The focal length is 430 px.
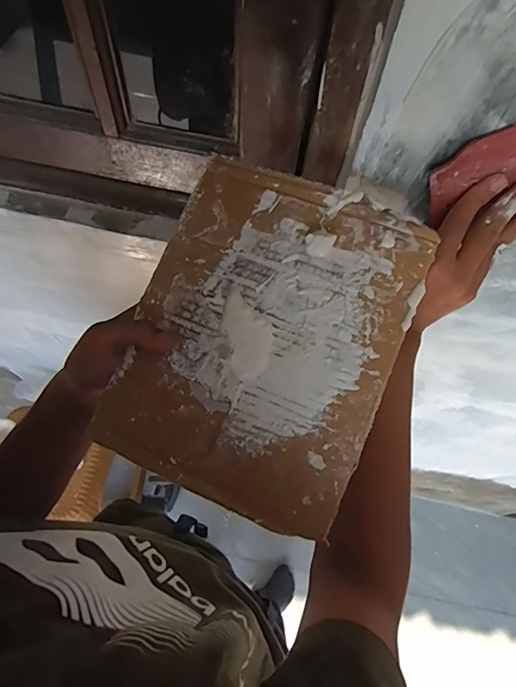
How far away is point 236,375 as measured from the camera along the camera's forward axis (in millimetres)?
301

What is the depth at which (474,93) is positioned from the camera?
28.6 cm

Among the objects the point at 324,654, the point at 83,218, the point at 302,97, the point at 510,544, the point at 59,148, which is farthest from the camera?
the point at 510,544

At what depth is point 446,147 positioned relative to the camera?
0.32 metres

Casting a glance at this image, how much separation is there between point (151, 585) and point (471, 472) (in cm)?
96.4

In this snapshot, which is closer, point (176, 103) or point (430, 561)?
point (176, 103)

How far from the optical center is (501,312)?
484 millimetres

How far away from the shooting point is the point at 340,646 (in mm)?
287

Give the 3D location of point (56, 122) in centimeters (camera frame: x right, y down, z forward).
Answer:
(-19.9, -21.8, 42.0)

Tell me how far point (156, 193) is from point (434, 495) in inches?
51.25

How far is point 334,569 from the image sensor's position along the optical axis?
0.36m

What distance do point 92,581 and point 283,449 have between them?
0.528ft

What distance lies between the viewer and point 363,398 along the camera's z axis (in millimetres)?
290

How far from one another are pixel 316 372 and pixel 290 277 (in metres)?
0.07

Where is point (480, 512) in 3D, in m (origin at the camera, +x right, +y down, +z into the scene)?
(0.750, 0.570, 1.435)

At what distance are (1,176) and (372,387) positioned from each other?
1.583ft

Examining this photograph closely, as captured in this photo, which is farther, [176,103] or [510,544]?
[510,544]

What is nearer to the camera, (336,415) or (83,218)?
(336,415)

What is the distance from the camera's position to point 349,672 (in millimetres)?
273

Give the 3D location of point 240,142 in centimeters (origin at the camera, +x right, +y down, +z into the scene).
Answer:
(-1.6, -18.9, 40.0)

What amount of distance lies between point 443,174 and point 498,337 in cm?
28.2

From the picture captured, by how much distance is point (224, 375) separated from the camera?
0.30m

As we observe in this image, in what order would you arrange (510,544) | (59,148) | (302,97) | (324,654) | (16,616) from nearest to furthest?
(16,616) → (324,654) → (302,97) → (59,148) → (510,544)
